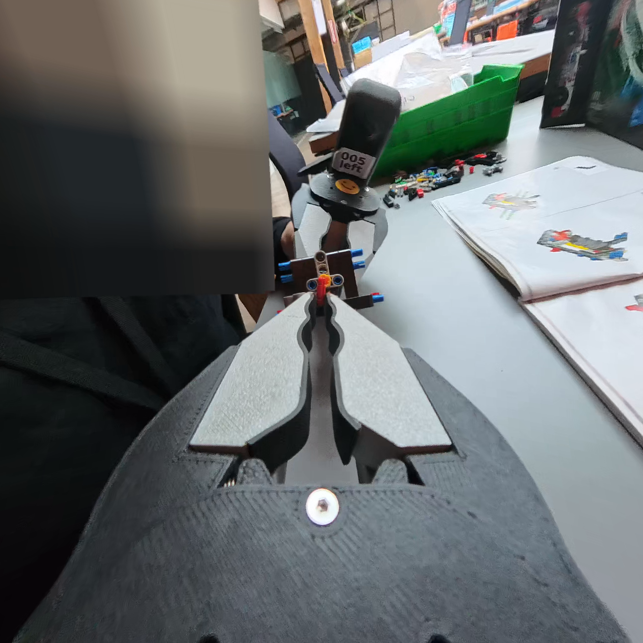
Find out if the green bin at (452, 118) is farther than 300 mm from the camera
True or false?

True.

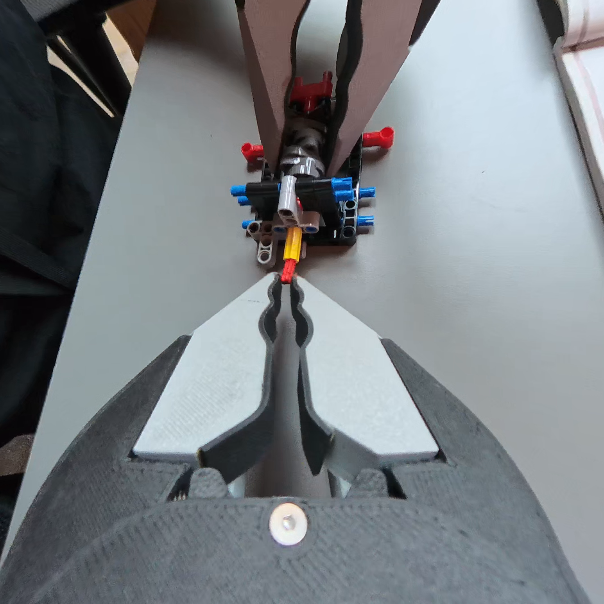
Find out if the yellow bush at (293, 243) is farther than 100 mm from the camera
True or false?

True.

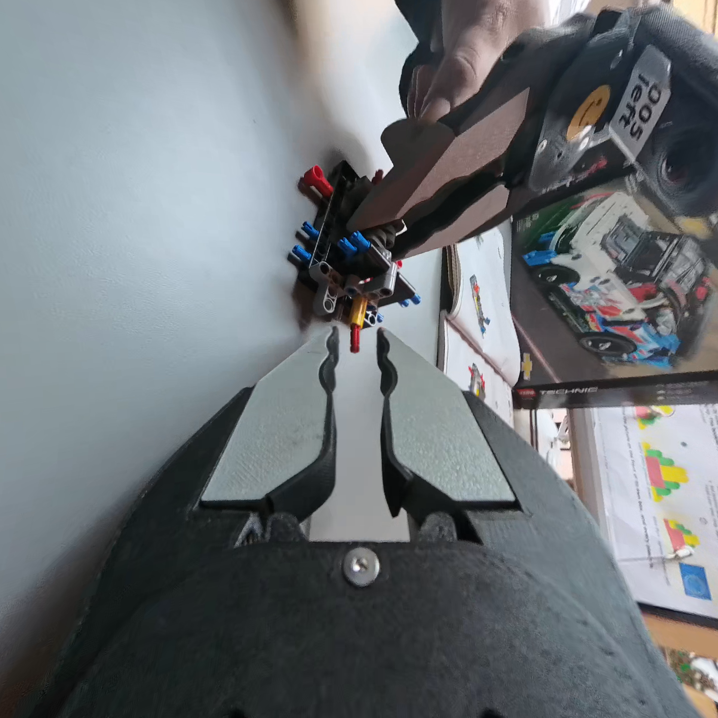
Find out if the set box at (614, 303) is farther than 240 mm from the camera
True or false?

True.

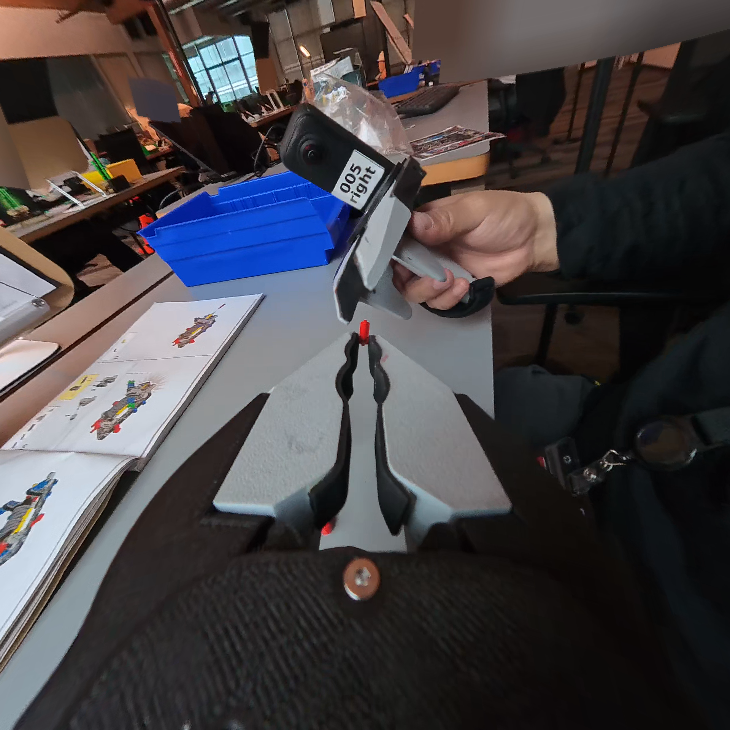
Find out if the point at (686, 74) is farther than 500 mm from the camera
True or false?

True.

